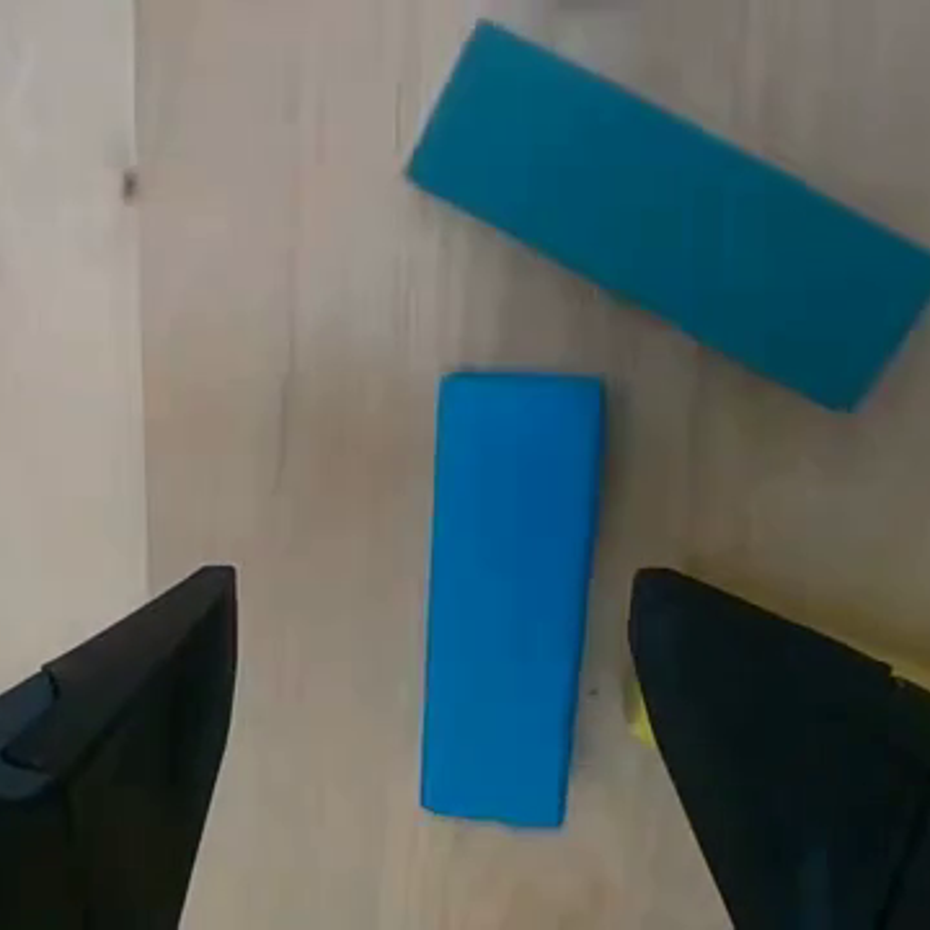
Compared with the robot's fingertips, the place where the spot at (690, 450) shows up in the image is higher.
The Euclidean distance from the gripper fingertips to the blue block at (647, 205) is 65 mm.
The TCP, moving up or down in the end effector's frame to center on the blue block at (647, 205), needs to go 51 mm up.
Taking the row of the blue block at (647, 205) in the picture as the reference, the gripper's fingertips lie below it.
